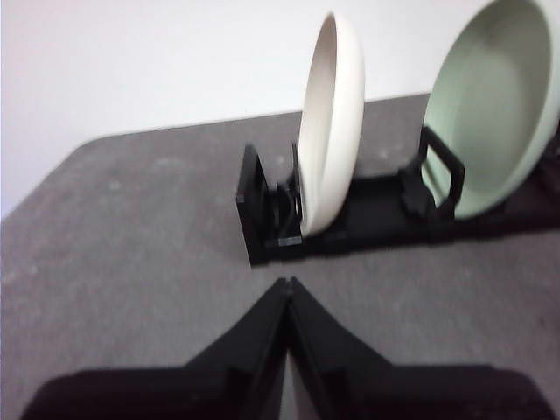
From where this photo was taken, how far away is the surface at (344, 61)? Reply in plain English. Measured from the camera, the surface at (344, 61) is 27.6 cm away.
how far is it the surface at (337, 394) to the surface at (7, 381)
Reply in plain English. The vector from the surface at (337, 394) to the surface at (7, 381) has a length of 34.7 cm.
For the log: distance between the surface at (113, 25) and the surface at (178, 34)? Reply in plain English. The distance from the surface at (113, 25) to the surface at (178, 34) is 10.5 cm.
